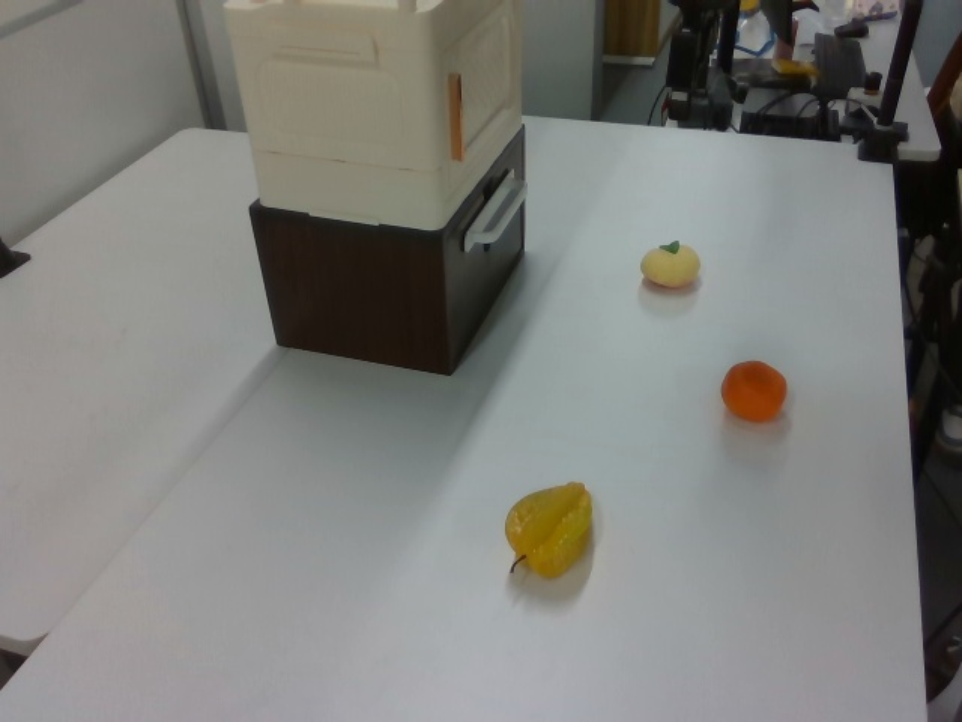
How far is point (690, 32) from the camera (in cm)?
94.5
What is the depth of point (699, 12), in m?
0.95
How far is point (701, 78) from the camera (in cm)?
107.8
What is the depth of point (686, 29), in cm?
95.9
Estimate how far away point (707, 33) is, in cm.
98.0
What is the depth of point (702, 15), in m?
0.96
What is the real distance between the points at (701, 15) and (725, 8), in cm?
2.6
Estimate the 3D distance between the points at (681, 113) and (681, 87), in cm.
4.0
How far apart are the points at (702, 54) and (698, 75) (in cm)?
9.8
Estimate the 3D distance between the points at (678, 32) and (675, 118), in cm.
10.2
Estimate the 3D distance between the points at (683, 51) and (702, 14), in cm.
4.5
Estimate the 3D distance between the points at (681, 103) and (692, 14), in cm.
9.1
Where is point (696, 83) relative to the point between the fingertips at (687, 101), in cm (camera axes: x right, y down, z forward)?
1.7, -2.9, 2.8
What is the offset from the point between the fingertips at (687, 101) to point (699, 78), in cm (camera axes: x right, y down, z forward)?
1.9, -3.3, 2.3
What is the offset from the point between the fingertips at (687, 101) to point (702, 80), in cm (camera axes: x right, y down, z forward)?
2.3, -3.1, 2.3
